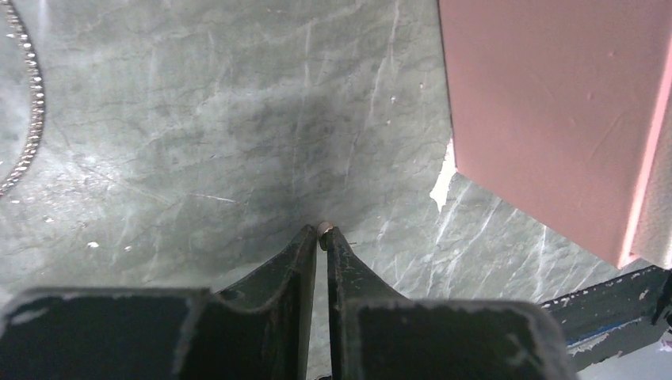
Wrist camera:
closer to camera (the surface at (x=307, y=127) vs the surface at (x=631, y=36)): the surface at (x=631, y=36)
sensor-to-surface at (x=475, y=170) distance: 0.150 metres
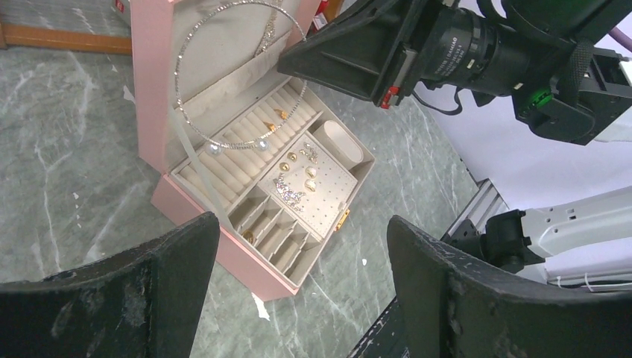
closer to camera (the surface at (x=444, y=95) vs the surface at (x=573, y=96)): the surface at (x=573, y=96)
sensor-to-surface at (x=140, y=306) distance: 0.082 metres
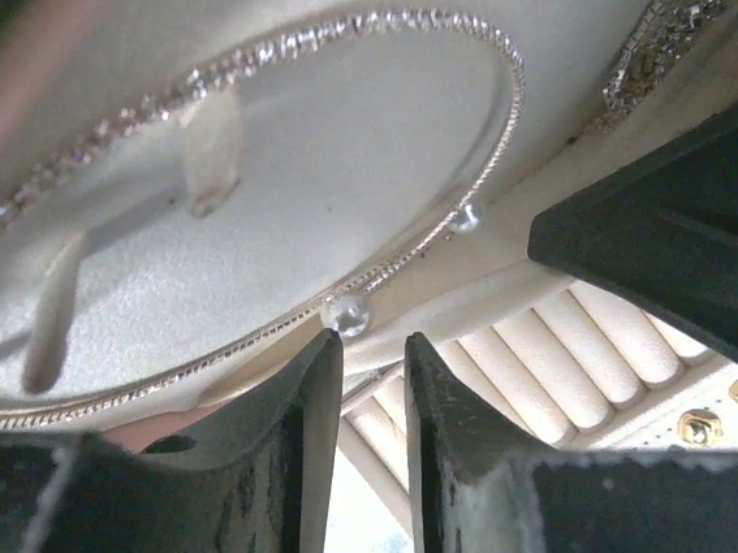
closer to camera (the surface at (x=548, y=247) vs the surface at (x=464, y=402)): the surface at (x=464, y=402)
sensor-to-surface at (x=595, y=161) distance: 0.186 metres
